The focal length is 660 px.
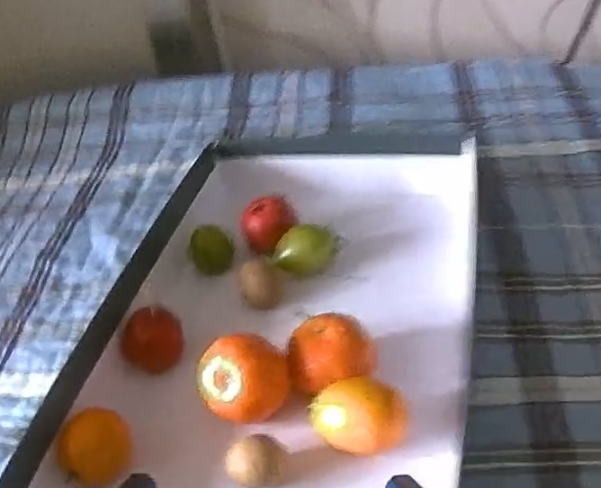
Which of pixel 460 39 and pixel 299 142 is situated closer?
pixel 299 142

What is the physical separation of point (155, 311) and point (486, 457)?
0.17 meters

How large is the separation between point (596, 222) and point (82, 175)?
38.9 cm

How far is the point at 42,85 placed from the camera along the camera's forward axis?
0.72 metres

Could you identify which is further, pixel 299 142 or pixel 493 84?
pixel 493 84

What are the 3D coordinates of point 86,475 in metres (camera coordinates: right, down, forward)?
(-0.091, 0.097, 0.263)

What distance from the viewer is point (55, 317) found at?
38.7cm

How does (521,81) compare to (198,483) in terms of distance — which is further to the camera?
(521,81)

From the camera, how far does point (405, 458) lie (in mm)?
264

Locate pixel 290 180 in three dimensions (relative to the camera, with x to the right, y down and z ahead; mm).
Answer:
(-7, -42, 436)

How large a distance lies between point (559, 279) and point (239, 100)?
1.056 feet

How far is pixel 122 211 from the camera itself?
1.539 ft

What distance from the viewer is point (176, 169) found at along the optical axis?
1.659 ft

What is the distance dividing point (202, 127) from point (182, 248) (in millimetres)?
187

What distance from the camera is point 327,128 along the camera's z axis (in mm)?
521

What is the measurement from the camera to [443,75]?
0.55m

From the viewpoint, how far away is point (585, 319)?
0.32 metres

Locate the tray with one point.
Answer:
[99, 314]
